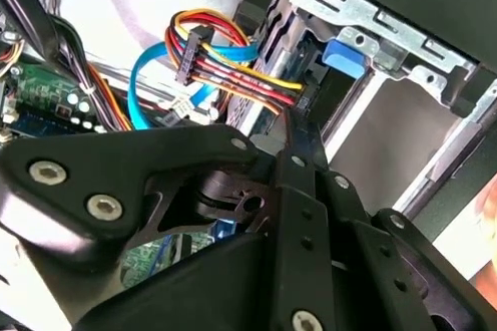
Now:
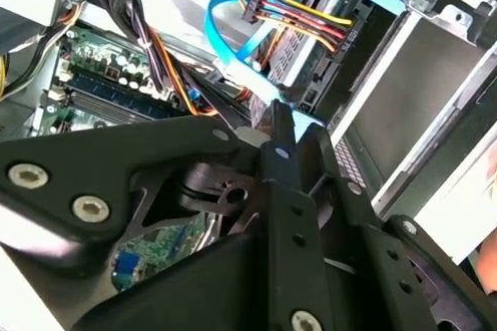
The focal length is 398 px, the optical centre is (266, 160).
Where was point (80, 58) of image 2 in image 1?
[28, 96]
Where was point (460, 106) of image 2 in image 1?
[434, 178]
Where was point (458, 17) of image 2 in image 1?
[430, 79]
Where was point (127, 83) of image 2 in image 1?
[80, 123]
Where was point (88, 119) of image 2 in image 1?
hidden
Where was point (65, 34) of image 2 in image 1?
[9, 71]
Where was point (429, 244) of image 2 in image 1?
on the gripper
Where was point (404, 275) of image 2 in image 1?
on the gripper
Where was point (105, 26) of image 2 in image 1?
hidden
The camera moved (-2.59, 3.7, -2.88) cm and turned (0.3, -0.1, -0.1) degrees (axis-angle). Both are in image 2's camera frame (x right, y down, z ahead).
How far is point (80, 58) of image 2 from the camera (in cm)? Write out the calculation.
Match in image 1: (28, 96)
Lens distortion: small
Without the rotation = (28, 96) rotated by (-0.3, 0.1, 0.1) degrees = (29, 98)
Parallax in x = 29 − 80 = -51 px
Pixels from centre = 29 − 266 = -237 px
Depth = (focal length × move right − pixels from centre × move ahead) ÷ parallax = (398 × (-2.59) − (-237) × (-2.88)) ÷ (-51) = (-1030.82 − 682.56) ÷ (-51) = -1713.38 ÷ (-51) = 33.6 cm
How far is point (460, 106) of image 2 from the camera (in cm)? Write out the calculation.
Match in image 1: (434, 178)
Lens distortion: small
Without the rotation = (434, 178) rotated by (-0.3, 0.1, 0.1) degrees = (435, 180)
Parallax in y = 180 − 106 = 74 px
Pixels from centre = 180 − 160 = 20 px
Depth = (focal length × move down − pixels from centre × move ahead) ÷ parallax = (398 × 3.7 − 20 × (-2.88)) ÷ 74 = (1472.6 − (-57.6)) ÷ 74 = 1530.2 ÷ 74 = 20.7 cm
